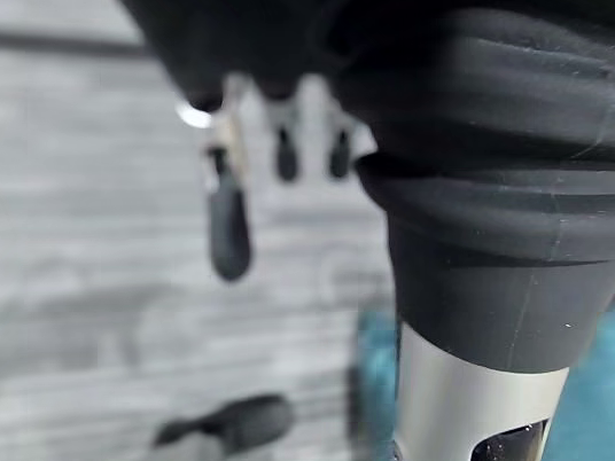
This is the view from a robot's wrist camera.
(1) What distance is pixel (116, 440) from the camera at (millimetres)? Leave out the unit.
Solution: 548
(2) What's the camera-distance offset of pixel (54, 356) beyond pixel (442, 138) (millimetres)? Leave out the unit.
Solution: 501
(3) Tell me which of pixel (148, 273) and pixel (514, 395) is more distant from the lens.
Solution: pixel (148, 273)
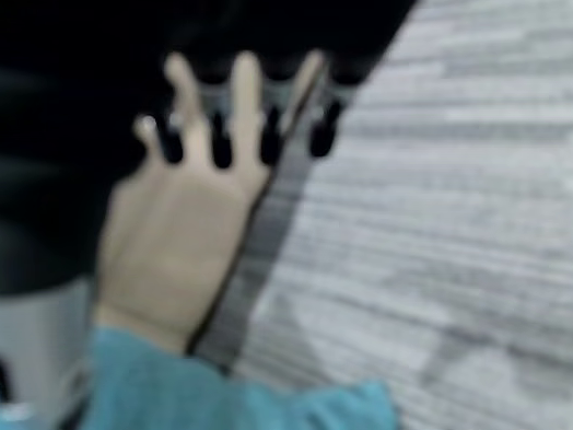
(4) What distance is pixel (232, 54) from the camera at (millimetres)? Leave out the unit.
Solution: 89
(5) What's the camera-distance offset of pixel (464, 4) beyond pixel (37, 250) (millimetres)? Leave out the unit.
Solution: 555
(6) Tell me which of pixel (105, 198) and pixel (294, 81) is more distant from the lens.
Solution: pixel (294, 81)
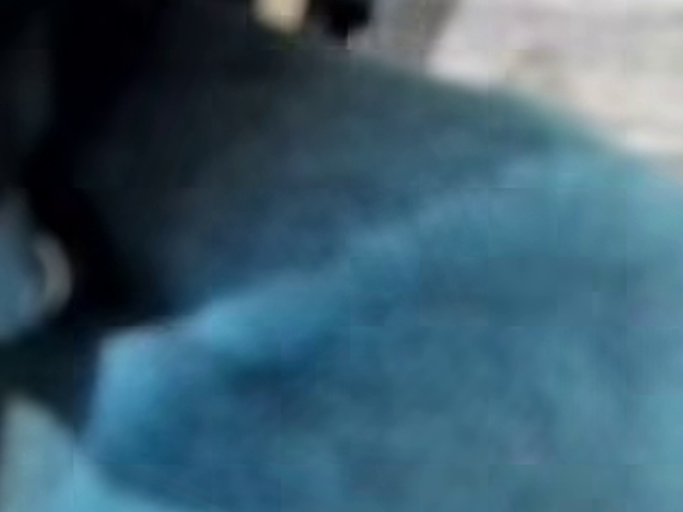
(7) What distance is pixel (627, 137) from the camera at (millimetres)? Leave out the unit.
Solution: 313
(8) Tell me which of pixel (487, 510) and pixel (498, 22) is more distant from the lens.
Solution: pixel (498, 22)
